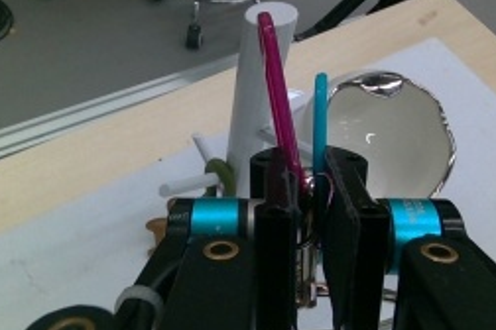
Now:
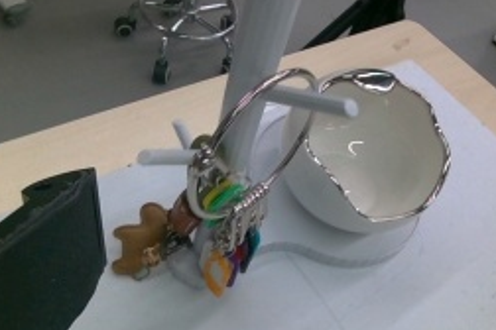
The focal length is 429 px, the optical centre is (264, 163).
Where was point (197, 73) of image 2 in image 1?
[230, 36]
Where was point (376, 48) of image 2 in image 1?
[401, 24]
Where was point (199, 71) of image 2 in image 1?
[232, 34]
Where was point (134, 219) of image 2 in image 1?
[163, 212]
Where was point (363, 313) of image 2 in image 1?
hidden
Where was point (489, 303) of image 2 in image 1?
hidden
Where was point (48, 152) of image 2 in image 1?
[89, 147]
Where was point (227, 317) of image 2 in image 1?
hidden
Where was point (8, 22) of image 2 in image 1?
out of view
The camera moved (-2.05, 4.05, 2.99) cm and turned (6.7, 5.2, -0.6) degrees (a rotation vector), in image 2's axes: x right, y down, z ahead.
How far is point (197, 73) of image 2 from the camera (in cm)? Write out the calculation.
In image 1: (230, 36)
Lens distortion: small
Without the rotation = (230, 36) rotated by (-6.7, -5.2, 0.6) degrees = (193, 87)
Parallax in y = 87 − 73 = 14 px
Pixels from centre = 87 − 163 = -76 px
Depth = (focal length × move down − pixels from centre × move ahead) ÷ parallax = (429 × 4.05 − (-76) × 2.99) ÷ 14 = (1737.45 − (-227.24)) ÷ 14 = 1964.69 ÷ 14 = 140.3 cm
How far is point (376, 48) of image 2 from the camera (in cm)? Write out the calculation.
In image 1: (401, 24)
Lens distortion: small
Without the rotation = (401, 24) rotated by (-6.7, -5.2, 0.6) degrees = (357, 81)
Parallax in y = 81 − 48 = 33 px
Pixels from centre = 81 − 163 = -82 px
Depth = (focal length × move down − pixels from centre × move ahead) ÷ parallax = (429 × 4.05 − (-82) × 2.99) ÷ 33 = (1737.45 − (-245.18)) ÷ 33 = 1982.63 ÷ 33 = 60.1 cm
